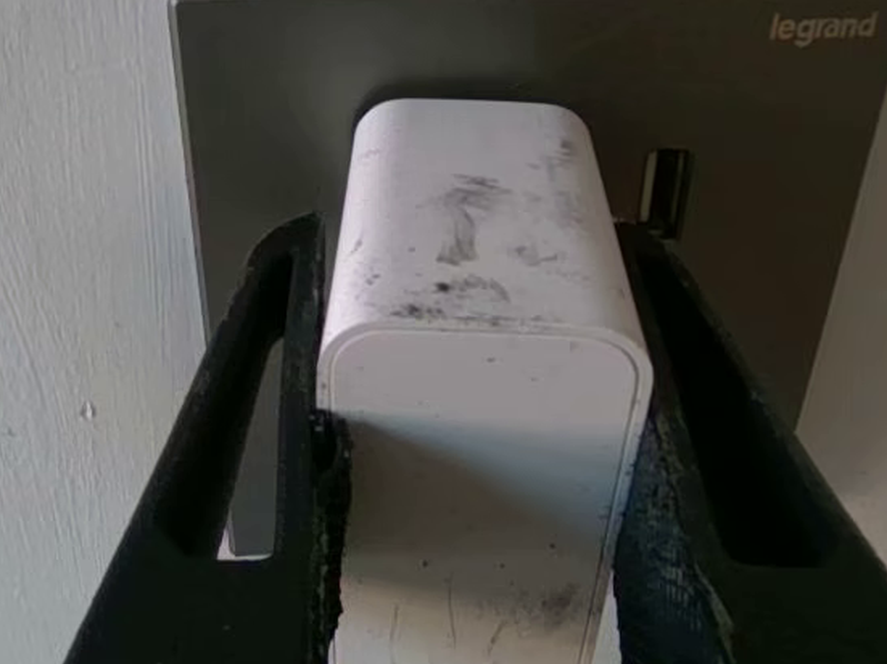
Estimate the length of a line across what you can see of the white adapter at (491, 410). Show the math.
Physical span ≈ 2.9 cm
Edge pixels: (321, 406), (644, 414)
Span in pixels = √((644 − 321)² + (414 − 406)²) = 323 px
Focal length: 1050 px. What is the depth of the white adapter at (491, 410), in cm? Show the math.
Distance from the camera = focal length × physical span / span in pixels = 1050 × 2.9 / 323 = 9.4 cm
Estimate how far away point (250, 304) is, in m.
0.11
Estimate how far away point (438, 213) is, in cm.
10.6
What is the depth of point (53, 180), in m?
0.14
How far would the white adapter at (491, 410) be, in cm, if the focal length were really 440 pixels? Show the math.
Distance from the camera = focal length × physical span / span in pixels = 440 × 2.9 / 323 = 4.0 cm
